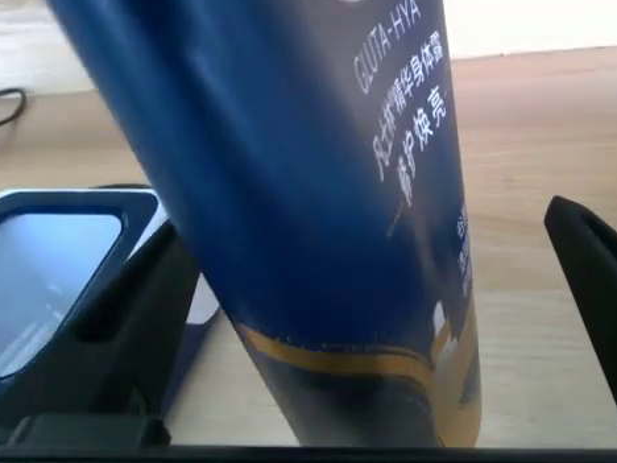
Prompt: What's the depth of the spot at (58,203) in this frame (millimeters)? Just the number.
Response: 193

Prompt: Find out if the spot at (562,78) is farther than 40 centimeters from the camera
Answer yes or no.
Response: No.

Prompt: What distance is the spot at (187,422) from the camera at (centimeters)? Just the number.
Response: 17.4

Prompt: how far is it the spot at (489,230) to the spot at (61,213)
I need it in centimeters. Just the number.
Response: 19.7

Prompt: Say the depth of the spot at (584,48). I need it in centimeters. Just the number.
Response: 32.8

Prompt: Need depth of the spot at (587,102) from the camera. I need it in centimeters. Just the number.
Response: 27.5

